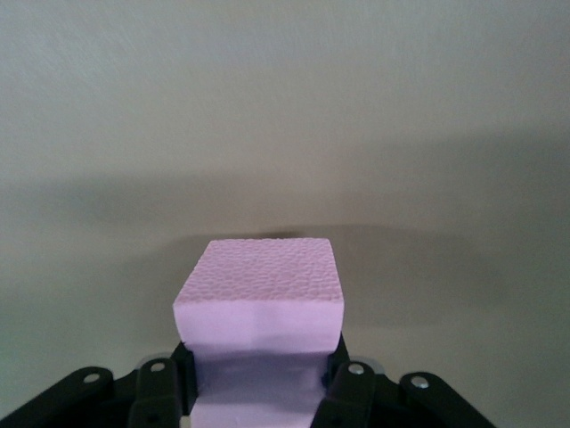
Input: For this image, determine the depth of the pink block located at 258,294.
Output: About 120 millimetres.
Input: For this image, determine the depth of pixel 259,270.
Output: About 138 millimetres.
Input: pixel 302,61 vs pixel 344,392, which is further away
Output: Pixel 302,61.
Input: Quick one: depth of pixel 247,94?
Output: About 186 millimetres.
Input: i need the depth for pixel 375,208
Output: About 208 millimetres.
Input: Would pixel 335,253 be more than 110 millimetres from the camera in this shot? Yes or no?
Output: Yes.
